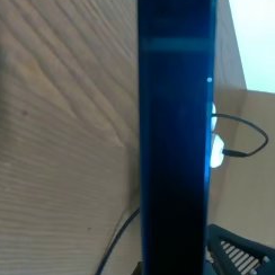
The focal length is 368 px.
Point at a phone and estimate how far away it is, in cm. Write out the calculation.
Position in the image: (176, 117)
Endpoints: (140, 151), (209, 151)
Span in pixels = 209 - 140 = 69 px
Actual span: about 1.0 cm
Depth = focal length * actual span / span in pixels = 368 * 1.0 / 69 = 5.3 cm
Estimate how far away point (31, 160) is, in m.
0.258
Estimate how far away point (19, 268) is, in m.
0.272
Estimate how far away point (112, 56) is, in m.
0.334
